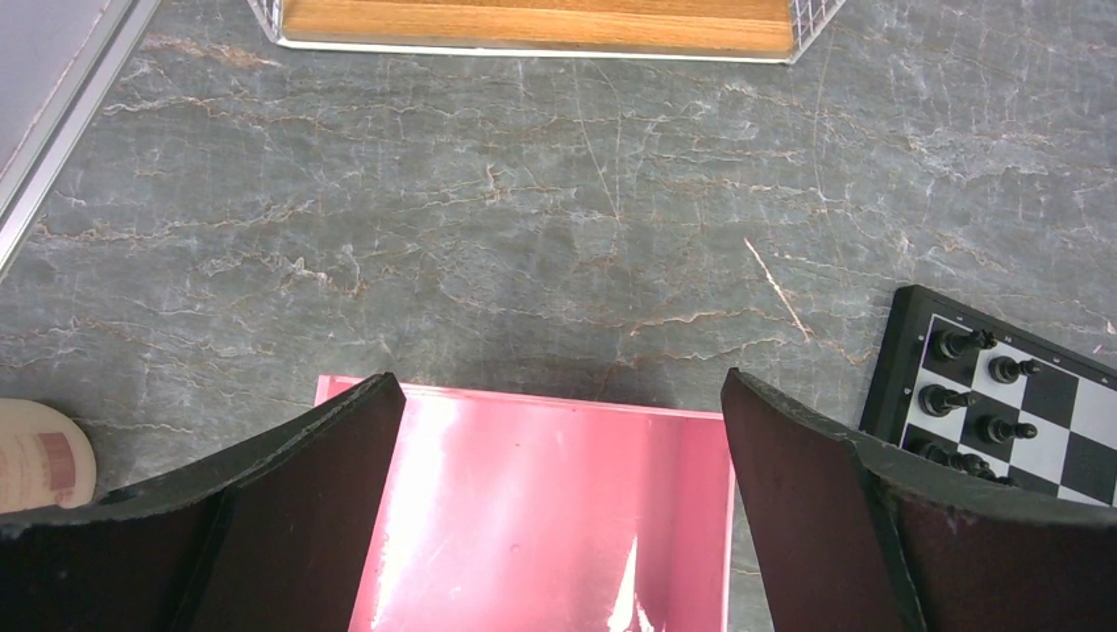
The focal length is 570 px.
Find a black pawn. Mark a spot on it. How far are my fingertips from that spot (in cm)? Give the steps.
Where the fingertips would meet: pixel (560, 388), depth ≈ 14.9 cm
Black pawn: pixel (1007, 369), depth ≈ 31.2 cm
Forward = object depth − fingertip depth = 31.2 − 14.9 = 16.3 cm
Right of the fingertips ≈ 24.6 cm
Down from the fingertips ≈ 1.0 cm
Distance = √(forward² + right² + down²) = √(16.3² + 24.6² + 1.0²) = 29.5 cm
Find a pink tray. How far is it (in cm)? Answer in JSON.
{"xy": [556, 516], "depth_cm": 28.6}
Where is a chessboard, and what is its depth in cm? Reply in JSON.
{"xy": [991, 400], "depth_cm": 31.2}
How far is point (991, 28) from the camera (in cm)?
37.3
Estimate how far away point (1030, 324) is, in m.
0.342
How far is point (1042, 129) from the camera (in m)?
0.366
